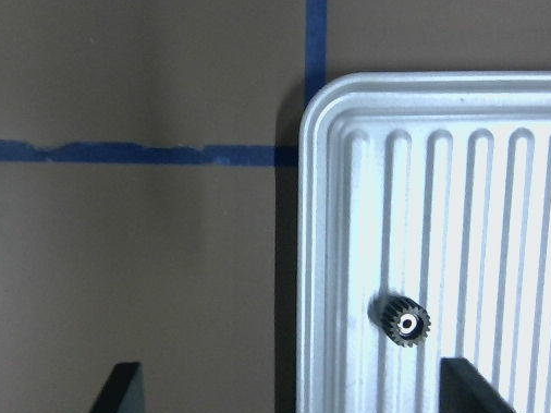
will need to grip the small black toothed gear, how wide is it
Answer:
It's about 2.4 cm across.
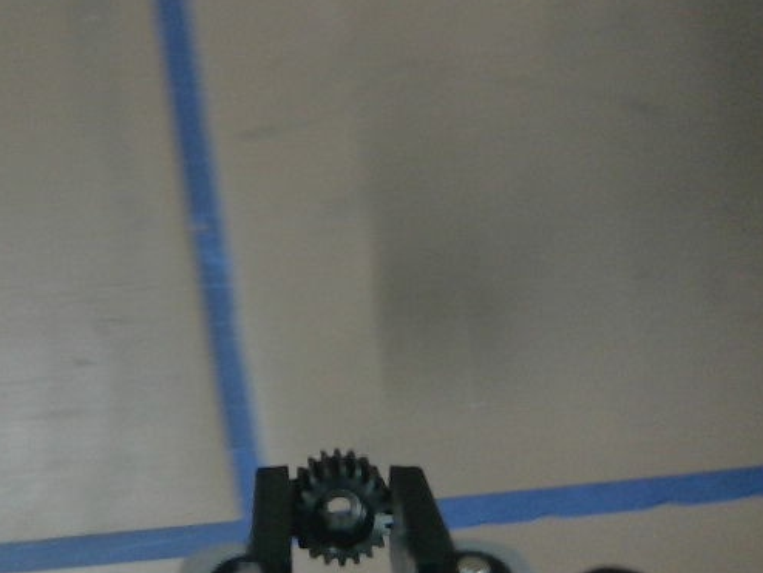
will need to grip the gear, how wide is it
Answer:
It's about 1.8 cm across.
